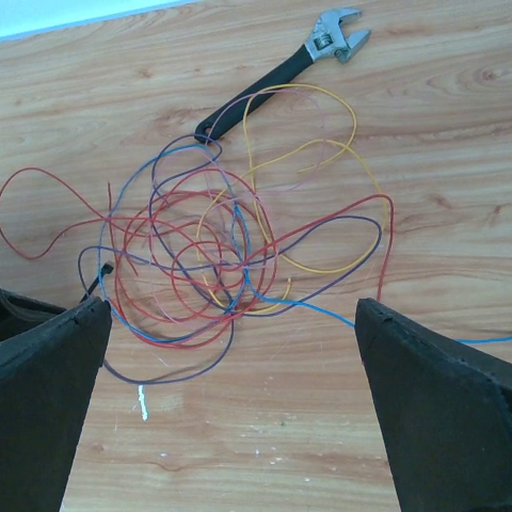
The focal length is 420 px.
the thin white scrap located at (141, 388) left/right from fingers: left by 2.6 in
distance from fingertips to the small wrench located at (328, 42): 12.9 in
tool tip to the thin white scrap located at (141, 388) along axis: 1.8 in
